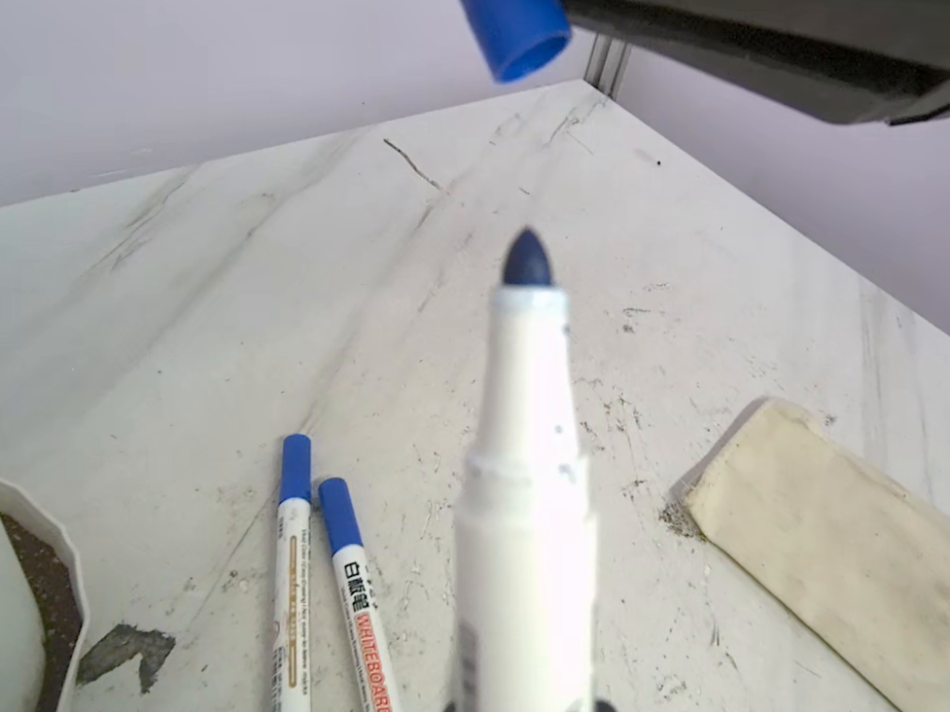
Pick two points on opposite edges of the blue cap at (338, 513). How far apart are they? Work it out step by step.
Actual span ≈ 3.1 cm
Endpoints: (330, 478), (347, 546)
Apparent span = √((347 − 330)² + (546 − 478)²) = 70 px
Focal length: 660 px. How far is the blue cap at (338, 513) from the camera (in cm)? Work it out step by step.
Depth = focal length × actual span ÷ apparent span = 660 × 3.1 ÷ 70 = 29.2 cm
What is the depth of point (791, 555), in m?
0.35
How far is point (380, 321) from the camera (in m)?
0.40
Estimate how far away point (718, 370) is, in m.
0.44
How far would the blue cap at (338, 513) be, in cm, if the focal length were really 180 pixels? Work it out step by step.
Depth = focal length × actual span ÷ apparent span = 180 × 3.1 ÷ 70 = 8.0 cm
